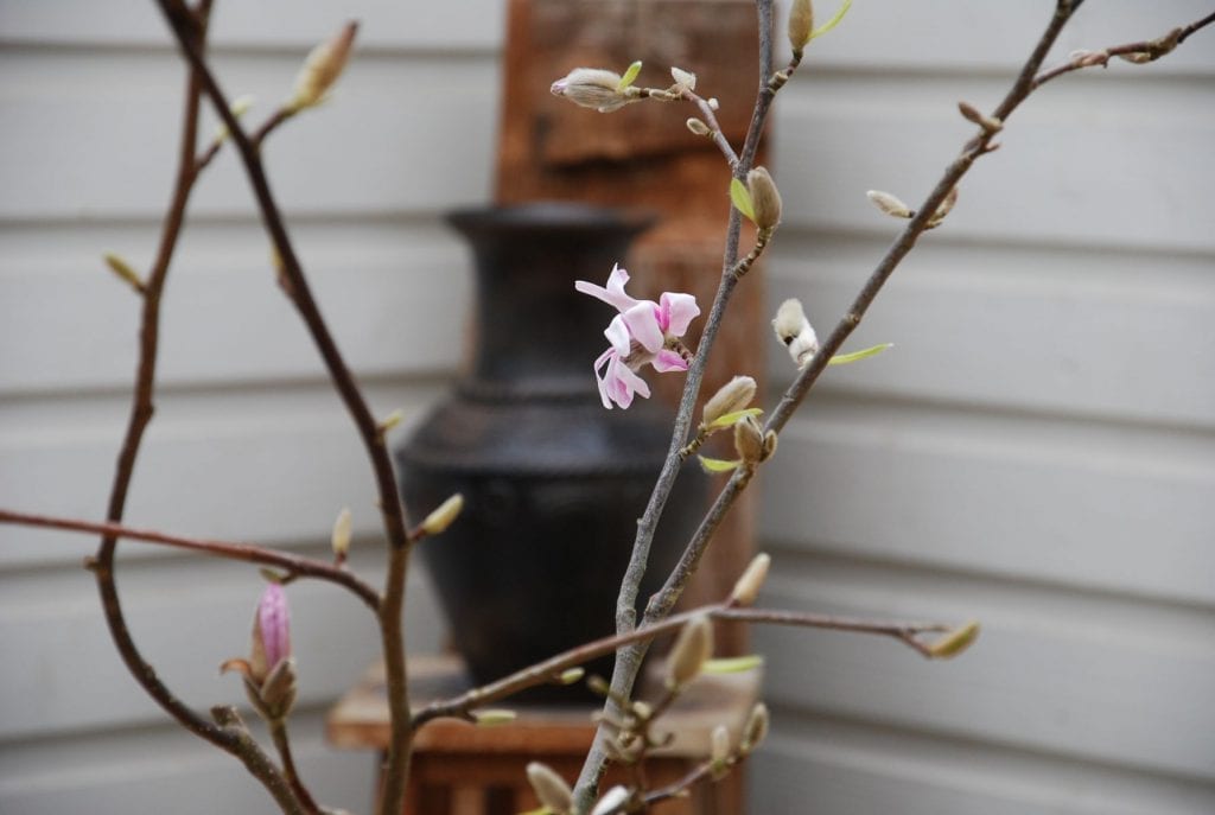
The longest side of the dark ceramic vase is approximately 0.45 m.
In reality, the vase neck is 0.13 m wide.
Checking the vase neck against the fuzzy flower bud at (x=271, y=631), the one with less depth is the fuzzy flower bud.
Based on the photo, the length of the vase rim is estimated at 0.19 m.
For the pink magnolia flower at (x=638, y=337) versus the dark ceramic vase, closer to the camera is the pink magnolia flower.
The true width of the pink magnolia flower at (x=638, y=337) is 0.06 m.
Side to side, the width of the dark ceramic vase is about 0.27 m.
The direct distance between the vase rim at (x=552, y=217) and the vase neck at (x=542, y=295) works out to 0.08 m.
